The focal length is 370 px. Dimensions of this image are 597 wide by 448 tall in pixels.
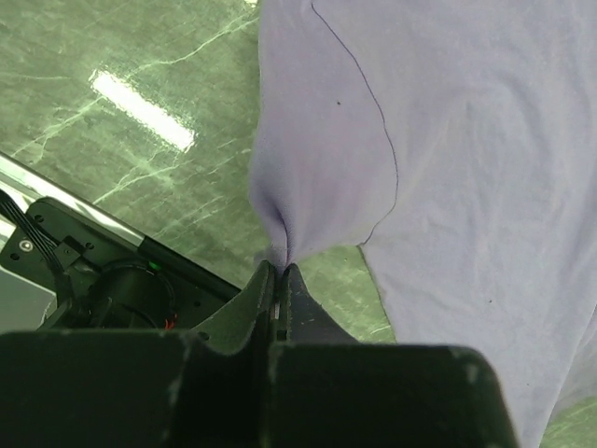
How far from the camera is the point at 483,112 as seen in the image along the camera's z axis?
304 millimetres

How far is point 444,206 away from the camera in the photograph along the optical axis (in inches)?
13.20

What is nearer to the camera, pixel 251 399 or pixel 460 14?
pixel 251 399

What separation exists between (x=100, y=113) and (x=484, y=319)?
1.362 feet

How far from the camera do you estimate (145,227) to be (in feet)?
0.996

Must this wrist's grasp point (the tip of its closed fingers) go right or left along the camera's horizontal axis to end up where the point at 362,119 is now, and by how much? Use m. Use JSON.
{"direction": "right", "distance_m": 0.057}

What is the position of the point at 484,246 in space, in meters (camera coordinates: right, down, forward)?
(0.185, 0.020, 0.359)

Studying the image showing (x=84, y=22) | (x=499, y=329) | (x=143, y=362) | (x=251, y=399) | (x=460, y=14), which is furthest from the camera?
(x=499, y=329)

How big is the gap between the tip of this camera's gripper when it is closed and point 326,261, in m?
0.199

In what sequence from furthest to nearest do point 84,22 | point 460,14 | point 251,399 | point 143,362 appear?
point 460,14, point 84,22, point 251,399, point 143,362

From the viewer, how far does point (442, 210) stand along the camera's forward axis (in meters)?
0.337

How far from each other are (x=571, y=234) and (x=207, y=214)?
1.189 ft

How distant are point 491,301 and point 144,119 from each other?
1.236 feet

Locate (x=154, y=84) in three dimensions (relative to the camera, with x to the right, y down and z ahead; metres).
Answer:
(-0.103, -0.102, 0.261)

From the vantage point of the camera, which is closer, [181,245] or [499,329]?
[181,245]

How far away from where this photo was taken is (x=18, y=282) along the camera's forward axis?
0.999 feet

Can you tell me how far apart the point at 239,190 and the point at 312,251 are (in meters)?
0.084

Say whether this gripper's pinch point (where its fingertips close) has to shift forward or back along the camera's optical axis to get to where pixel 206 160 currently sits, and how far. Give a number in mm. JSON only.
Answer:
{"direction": "forward", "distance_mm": 139}

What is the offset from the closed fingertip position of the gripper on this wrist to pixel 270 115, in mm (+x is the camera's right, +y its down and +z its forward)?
(-15, -102, 126)

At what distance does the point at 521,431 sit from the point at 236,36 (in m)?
0.589

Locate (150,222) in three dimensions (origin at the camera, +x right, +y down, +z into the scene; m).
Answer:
(-0.122, -0.003, 0.303)

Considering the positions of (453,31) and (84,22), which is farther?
(453,31)

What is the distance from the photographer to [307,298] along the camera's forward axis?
4.04 inches

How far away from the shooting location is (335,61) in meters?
0.268

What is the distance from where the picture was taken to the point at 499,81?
29.6cm

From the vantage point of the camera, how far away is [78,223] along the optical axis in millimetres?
285

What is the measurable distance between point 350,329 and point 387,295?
0.180 feet
